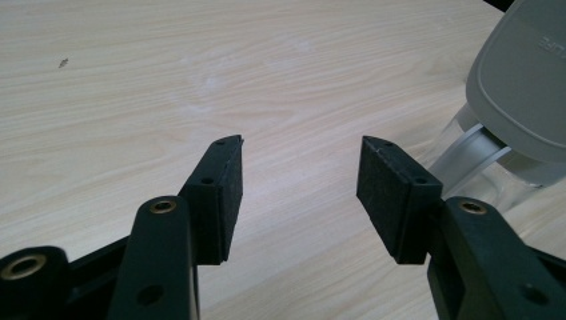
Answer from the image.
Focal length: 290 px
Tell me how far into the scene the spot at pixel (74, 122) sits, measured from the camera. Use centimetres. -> 25
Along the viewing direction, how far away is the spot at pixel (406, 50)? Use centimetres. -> 40
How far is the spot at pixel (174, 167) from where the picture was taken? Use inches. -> 9
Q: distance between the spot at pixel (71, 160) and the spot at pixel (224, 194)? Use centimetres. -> 21
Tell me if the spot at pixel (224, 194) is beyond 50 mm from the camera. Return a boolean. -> true
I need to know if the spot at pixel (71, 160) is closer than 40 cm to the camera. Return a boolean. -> true
